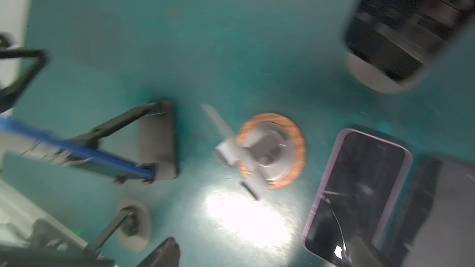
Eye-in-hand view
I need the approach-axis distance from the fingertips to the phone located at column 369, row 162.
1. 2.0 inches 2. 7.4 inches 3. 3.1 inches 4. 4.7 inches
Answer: 4.
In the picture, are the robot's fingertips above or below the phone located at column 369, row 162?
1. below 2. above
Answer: 1.
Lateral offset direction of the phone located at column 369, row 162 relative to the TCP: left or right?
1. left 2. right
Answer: 2.
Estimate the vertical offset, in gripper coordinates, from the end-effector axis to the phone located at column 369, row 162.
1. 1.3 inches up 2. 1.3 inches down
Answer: 2.
